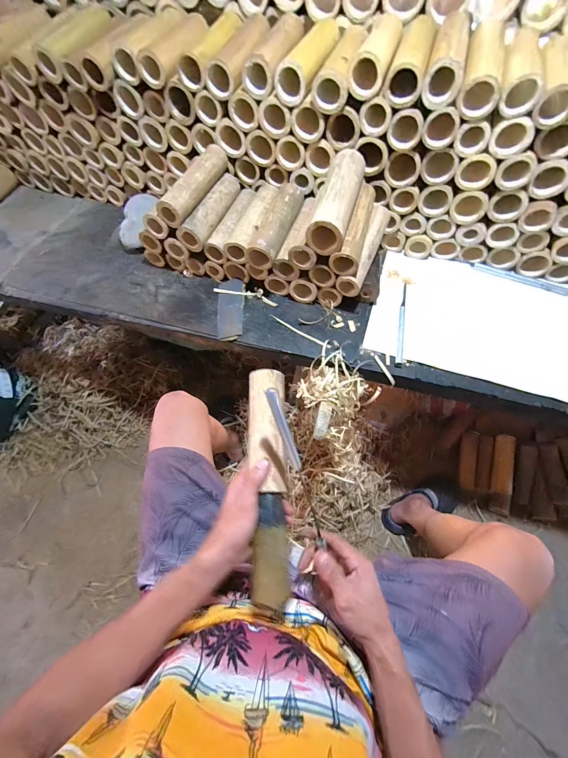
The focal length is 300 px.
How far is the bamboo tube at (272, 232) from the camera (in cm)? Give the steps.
Opposite edges: (295, 185), (253, 268)
Actual size ~ 17.0 cm
Size in the image = sqrt((295 - 253)**2 + (268 - 185)**2) = 93 px
Distance from the camera = focal length * actual size / size in the image = 300 * 17.0 / 93 = 54.8 cm
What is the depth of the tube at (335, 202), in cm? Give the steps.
Opposite edges: (353, 149), (318, 254)
Actual size ~ 17.9 cm
Size in the image = sqrt((353 - 318)**2 + (254 - 149)**2) = 111 px
Distance from the camera = focal length * actual size / size in the image = 300 * 17.9 / 111 = 48.4 cm
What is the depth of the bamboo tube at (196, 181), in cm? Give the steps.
Opposite edges: (222, 150), (163, 221)
Actual size ~ 16.8 cm
Size in the image = sqrt((222 - 163)**2 + (221 - 150)**2) = 92 px
Distance from the camera = focal length * actual size / size in the image = 300 * 16.8 / 92 = 54.8 cm
